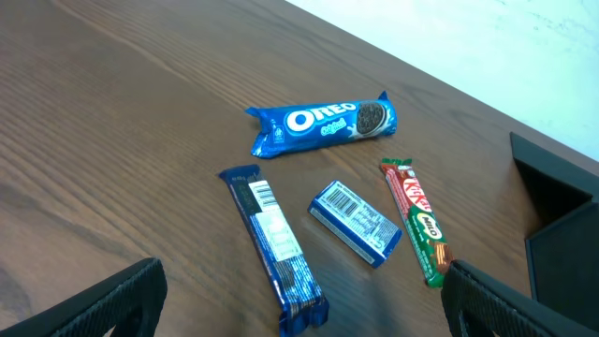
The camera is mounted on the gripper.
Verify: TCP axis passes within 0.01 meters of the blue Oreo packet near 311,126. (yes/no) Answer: No
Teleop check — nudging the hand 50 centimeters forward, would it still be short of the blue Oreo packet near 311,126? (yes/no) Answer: No
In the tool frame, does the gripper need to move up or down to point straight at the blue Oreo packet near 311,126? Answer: Down
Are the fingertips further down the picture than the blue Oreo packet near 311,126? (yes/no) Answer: Yes
